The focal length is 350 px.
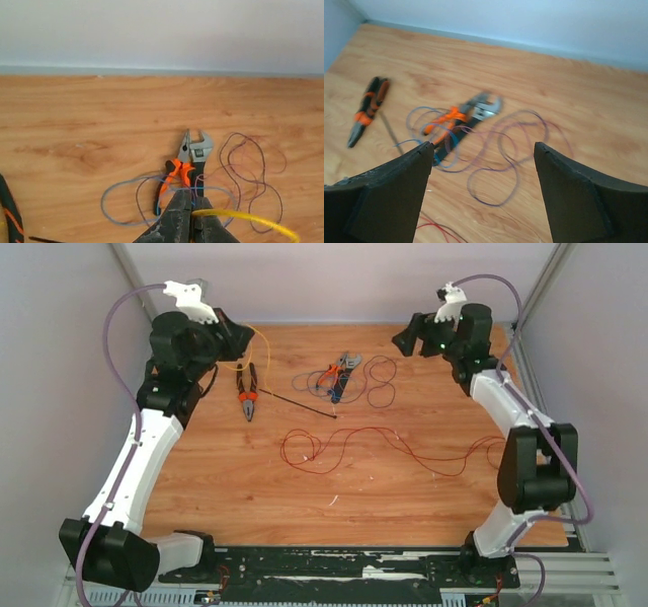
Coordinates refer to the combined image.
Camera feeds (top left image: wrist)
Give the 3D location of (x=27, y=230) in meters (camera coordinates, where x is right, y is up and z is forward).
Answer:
(-0.168, -0.136, 0.441)

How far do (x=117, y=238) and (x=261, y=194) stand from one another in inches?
10.29

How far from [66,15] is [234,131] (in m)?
0.34

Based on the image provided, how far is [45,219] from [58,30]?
0.911 feet

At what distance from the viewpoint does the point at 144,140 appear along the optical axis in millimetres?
573

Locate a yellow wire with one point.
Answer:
[246, 218]

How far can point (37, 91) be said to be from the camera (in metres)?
0.56

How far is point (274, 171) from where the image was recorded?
0.62 metres

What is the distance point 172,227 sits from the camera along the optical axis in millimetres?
101

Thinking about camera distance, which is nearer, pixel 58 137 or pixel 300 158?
pixel 58 137

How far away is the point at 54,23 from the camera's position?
53.9 cm

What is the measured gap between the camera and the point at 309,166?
660 millimetres

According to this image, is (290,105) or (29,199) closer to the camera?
(29,199)

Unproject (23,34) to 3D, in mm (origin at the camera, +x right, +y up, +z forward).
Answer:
(-201, 125, 542)

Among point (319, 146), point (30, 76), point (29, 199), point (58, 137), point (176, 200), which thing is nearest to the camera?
point (176, 200)

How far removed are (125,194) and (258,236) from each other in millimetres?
223

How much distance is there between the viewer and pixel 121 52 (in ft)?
2.06

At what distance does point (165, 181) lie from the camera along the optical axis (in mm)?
523
